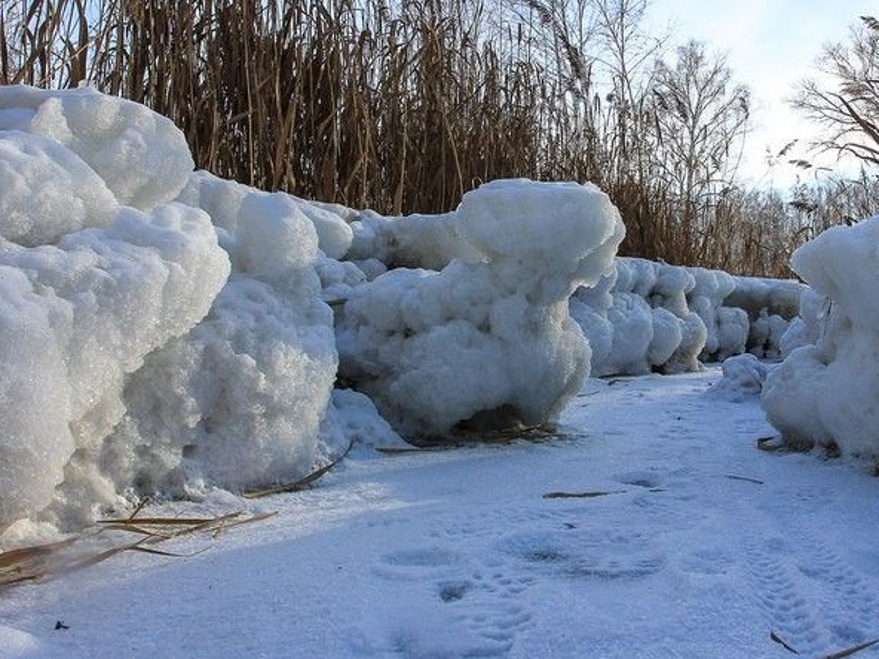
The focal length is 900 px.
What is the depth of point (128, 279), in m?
1.271
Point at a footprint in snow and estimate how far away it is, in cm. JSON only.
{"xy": [587, 552], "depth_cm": 129.4}
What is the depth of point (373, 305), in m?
2.178
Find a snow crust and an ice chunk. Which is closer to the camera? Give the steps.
Snow crust: pixel (477, 307), depth ≈ 217.0 cm
Ice chunk: pixel (238, 361), depth ≈ 158.3 cm
Comparison: 158.3 < 217.0
Closer to the camera: ice chunk
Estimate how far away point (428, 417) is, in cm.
210.5
